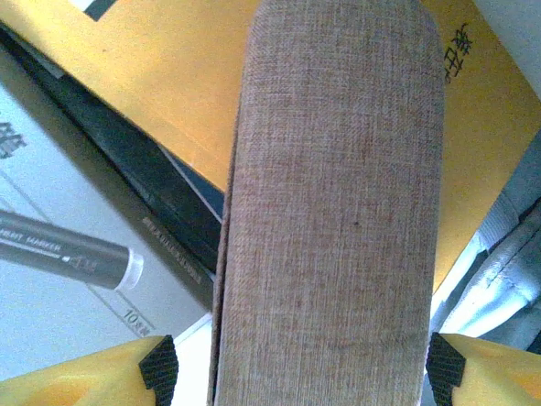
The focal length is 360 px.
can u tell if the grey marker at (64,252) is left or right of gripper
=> Left for the grey marker at (64,252).
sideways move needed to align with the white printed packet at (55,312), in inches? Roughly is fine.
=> For the white printed packet at (55,312): 3 inches to the left.
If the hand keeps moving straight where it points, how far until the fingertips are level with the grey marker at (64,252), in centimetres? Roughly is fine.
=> Approx. 2 centimetres.
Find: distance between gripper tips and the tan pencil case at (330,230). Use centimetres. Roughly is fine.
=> Looks like 3 centimetres.
